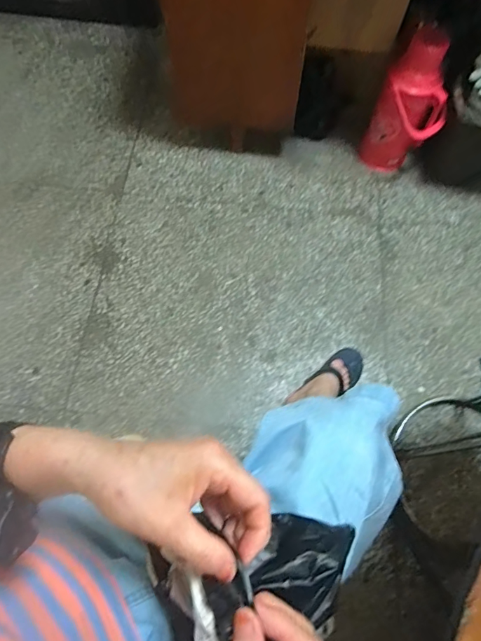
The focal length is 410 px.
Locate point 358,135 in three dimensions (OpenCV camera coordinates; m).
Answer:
(0.409, -0.641, 1.408)

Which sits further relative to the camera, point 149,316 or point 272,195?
point 272,195

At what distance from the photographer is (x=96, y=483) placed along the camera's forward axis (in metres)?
0.276

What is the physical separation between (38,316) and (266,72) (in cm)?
93.7

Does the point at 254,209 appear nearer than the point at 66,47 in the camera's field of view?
Yes

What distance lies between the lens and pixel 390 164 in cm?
134.1

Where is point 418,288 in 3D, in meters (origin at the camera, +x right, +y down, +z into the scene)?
(0.531, -0.094, 1.210)

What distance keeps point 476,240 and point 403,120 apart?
0.433 m

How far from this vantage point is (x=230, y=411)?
1078mm

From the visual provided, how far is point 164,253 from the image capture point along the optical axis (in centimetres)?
125.2

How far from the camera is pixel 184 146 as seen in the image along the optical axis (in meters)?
1.387

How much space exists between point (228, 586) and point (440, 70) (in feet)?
4.174

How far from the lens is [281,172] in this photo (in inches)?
53.33

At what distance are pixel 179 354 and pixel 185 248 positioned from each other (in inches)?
13.23

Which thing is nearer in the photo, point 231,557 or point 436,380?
point 231,557

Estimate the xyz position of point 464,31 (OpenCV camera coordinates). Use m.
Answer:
(0.660, -0.852, 1.188)

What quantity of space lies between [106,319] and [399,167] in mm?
1056

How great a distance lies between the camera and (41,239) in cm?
124.7

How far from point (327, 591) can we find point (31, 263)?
1161 mm

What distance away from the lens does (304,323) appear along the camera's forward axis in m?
1.169

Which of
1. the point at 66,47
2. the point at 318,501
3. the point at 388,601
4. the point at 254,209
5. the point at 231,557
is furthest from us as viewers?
the point at 66,47

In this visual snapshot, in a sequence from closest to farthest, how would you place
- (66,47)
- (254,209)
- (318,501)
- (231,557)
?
(231,557) → (318,501) → (254,209) → (66,47)

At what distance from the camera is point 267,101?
1.214 m
